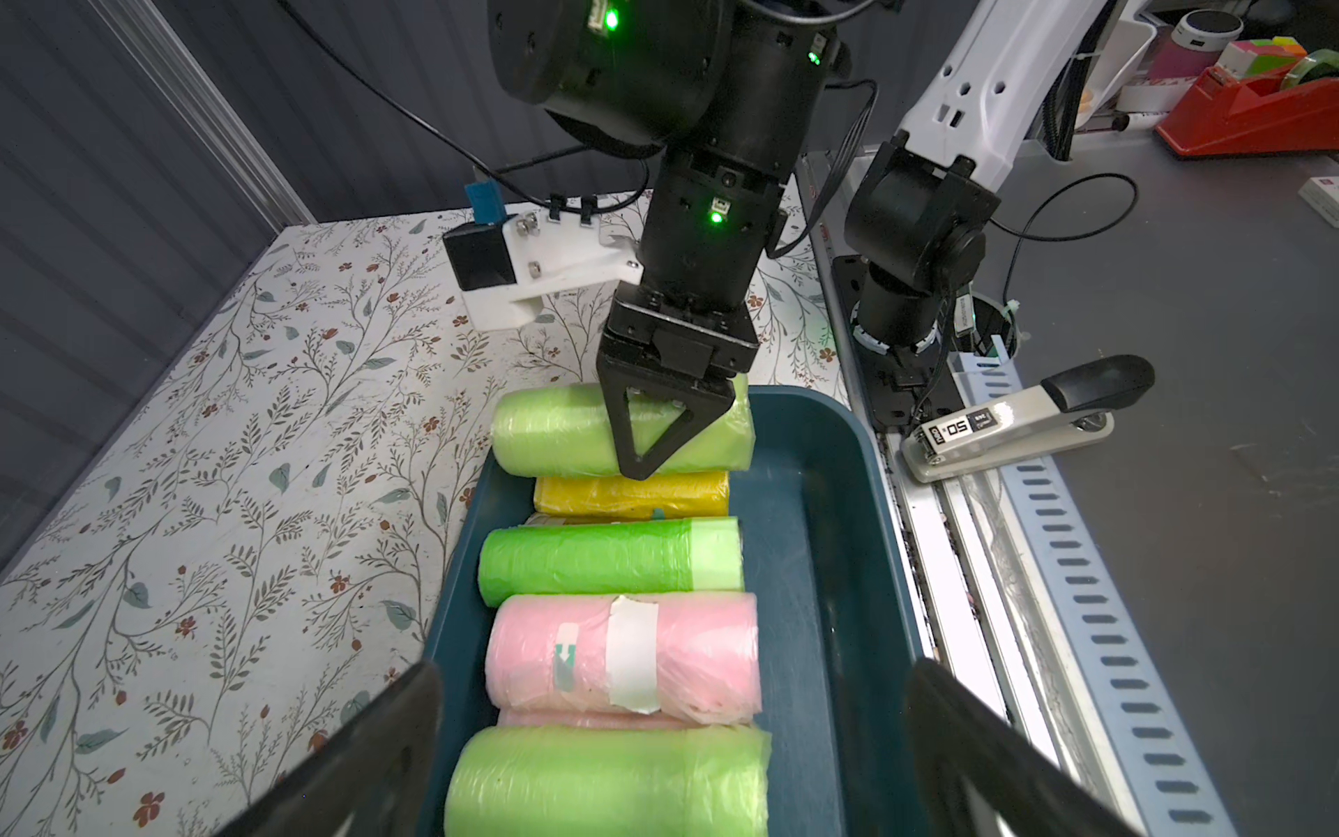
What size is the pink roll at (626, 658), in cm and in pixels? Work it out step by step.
Real size ≈ 12.7 cm
Opposite edges: (486, 658), (757, 658)
Size in pixels = 757 − 486 = 271 px
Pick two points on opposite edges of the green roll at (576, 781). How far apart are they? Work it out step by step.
Real size ≈ 13.2 cm
Opposite edges: (451, 781), (766, 781)
Size in pixels = 766 − 451 = 315 px
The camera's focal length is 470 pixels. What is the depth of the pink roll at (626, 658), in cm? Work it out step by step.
Distance from the camera = focal length × real size / size in pixels = 470 × 12.7 / 271 = 22.0 cm
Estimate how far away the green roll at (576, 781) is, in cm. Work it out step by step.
Distance from the camera = focal length × real size / size in pixels = 470 × 13.2 / 315 = 19.7 cm
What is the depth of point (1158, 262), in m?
0.435
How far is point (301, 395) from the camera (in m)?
0.465
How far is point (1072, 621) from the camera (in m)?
0.284
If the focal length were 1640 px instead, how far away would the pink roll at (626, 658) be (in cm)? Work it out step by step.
Distance from the camera = focal length × real size / size in pixels = 1640 × 12.7 / 271 = 76.9 cm
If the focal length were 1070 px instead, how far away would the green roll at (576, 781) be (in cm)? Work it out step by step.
Distance from the camera = focal length × real size / size in pixels = 1070 × 13.2 / 315 = 44.8 cm
